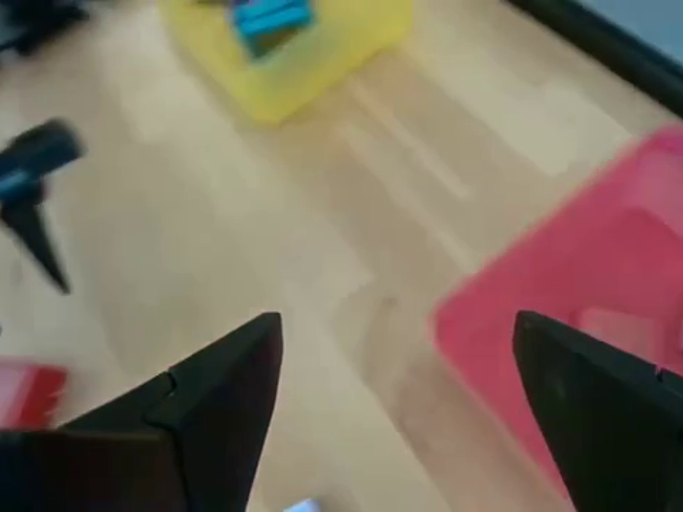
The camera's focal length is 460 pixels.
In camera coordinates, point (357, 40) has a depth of 38.6 centimetres.
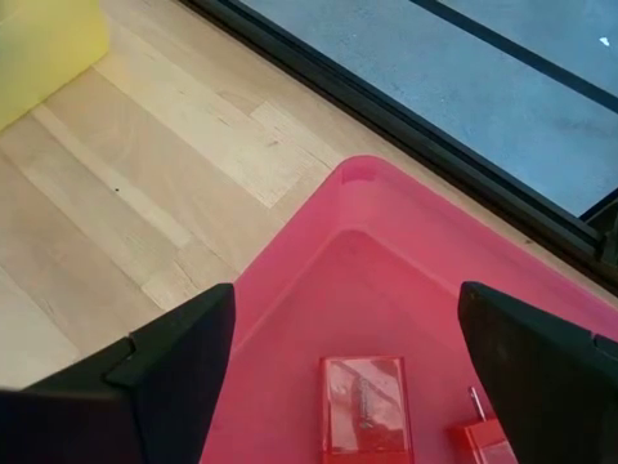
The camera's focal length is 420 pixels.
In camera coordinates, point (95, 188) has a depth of 28.9 centimetres.
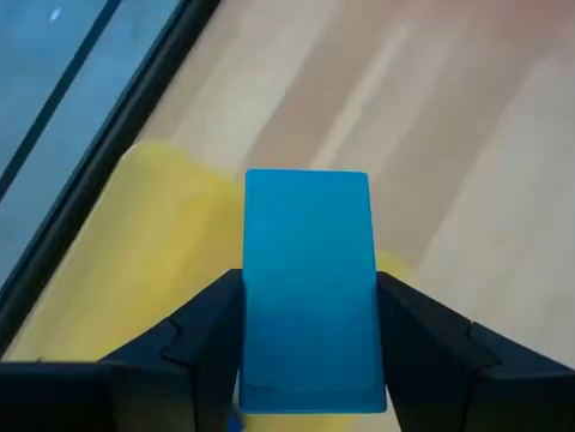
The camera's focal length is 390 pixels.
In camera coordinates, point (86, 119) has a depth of 145.1 centimetres.
